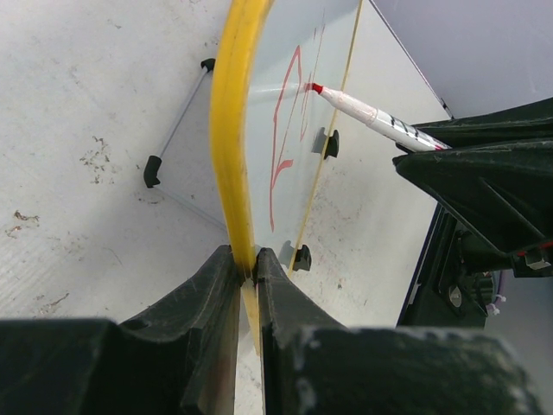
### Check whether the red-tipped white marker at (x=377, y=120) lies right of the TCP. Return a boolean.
True

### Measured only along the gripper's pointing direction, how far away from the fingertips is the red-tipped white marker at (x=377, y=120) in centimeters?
6.4 cm

